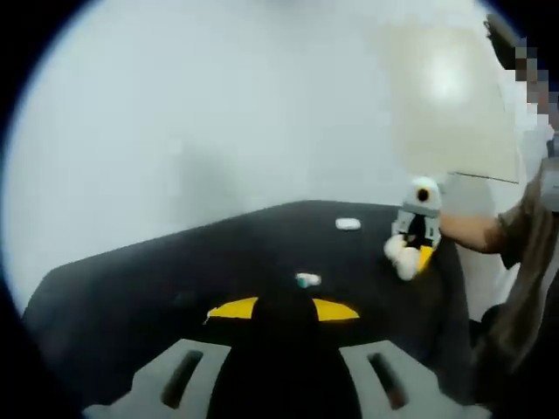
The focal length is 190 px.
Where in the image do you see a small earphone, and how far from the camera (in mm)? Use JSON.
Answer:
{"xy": [307, 280], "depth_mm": 222}

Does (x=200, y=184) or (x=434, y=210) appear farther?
(x=200, y=184)

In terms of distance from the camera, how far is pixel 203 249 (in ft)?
1.21

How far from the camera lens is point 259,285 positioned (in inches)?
9.13

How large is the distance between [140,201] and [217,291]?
1.400 ft

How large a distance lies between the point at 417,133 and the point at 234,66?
78.4 cm

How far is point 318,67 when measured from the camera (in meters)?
0.71

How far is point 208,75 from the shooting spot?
1.616ft

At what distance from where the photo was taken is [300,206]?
79.4 centimetres

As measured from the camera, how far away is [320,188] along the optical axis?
2.928ft

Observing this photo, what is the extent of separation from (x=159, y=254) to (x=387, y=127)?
880mm

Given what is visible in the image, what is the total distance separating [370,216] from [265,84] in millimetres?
706

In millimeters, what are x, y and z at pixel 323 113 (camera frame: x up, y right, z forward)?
(489, 178, 777)

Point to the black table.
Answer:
(130, 287)

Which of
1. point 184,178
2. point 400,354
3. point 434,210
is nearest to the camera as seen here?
point 400,354

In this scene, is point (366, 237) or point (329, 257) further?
point (366, 237)

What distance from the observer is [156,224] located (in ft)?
1.55

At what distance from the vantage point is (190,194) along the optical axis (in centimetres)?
55.0

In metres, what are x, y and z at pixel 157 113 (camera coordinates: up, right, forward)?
(0.316, -0.401, 0.408)
